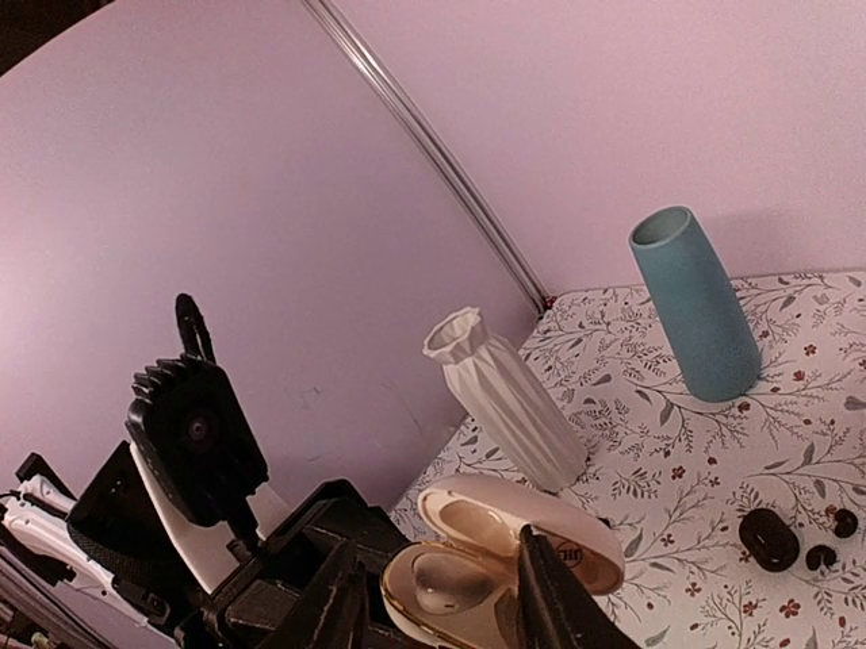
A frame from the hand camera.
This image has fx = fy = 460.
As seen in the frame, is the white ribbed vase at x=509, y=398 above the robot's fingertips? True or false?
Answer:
True
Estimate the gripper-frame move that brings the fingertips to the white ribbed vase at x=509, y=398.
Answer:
7.5 centimetres to the right; 17.6 centimetres down; 31.8 centimetres forward
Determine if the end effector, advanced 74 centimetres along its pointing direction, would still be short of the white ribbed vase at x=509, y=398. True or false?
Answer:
False
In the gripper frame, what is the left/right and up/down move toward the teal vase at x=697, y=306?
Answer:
25.3 centimetres to the right; 6.7 centimetres down
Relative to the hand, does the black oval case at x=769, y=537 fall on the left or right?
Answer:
Right
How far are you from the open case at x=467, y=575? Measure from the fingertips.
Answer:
1.0 centimetres
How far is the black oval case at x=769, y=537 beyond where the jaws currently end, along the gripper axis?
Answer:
11.8 centimetres
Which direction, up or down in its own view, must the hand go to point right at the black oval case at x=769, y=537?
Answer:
Down
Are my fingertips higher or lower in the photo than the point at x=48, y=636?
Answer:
Higher
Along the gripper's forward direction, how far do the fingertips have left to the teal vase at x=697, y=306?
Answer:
30.1 centimetres
